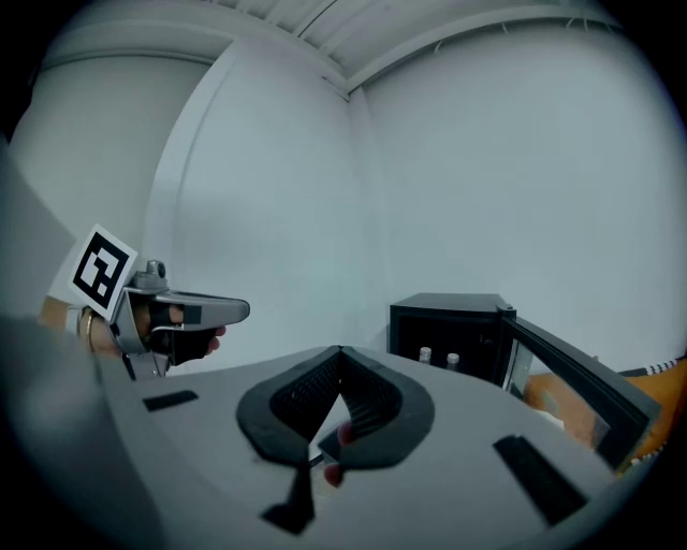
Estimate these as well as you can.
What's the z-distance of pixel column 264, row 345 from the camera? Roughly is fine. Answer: 55cm.
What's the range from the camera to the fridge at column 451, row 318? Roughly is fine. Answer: 41cm.
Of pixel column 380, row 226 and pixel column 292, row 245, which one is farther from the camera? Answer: Pixel column 380, row 226.
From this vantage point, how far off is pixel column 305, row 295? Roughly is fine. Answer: 71cm.
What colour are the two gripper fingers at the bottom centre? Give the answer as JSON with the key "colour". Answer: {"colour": "black"}
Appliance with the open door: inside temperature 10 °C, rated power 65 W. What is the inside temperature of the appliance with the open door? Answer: Its inside temperature is 10 °C.
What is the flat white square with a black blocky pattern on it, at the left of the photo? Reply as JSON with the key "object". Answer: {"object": "fiducial marker"}
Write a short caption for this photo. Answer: Wrist-camera view of a gripper in a white-walled room
